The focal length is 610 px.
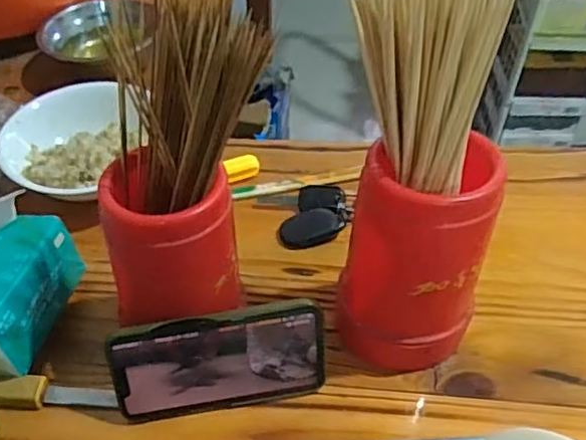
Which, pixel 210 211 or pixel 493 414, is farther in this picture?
pixel 493 414

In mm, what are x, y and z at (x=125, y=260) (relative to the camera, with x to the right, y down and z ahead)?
(-108, 26, 383)

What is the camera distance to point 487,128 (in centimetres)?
167.8

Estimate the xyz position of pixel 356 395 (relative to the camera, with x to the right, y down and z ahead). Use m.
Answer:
(0.045, 0.127, 0.436)

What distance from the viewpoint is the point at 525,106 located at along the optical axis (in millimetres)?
1517

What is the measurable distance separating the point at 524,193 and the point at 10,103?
491mm

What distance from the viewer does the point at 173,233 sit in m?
0.350

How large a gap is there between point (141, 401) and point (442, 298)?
0.706 feet

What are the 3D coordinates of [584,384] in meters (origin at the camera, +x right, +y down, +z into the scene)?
(0.199, 0.116, 0.443)

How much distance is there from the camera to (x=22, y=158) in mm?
582

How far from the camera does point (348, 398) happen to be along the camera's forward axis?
0.434m

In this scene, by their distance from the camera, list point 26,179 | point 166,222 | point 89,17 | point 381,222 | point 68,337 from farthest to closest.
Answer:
point 89,17 → point 26,179 → point 68,337 → point 381,222 → point 166,222

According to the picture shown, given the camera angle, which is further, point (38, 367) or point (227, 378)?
point (38, 367)

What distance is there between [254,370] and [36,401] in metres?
0.162

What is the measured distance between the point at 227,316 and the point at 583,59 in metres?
1.345

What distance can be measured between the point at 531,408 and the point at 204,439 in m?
0.225

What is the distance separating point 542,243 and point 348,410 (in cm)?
22.6

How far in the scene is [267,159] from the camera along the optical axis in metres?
0.618

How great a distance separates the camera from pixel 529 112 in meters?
1.524

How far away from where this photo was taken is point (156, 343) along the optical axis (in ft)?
1.281

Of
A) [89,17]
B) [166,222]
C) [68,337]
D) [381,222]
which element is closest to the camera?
[166,222]

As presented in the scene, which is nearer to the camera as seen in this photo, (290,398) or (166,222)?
(166,222)

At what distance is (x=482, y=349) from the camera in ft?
1.537
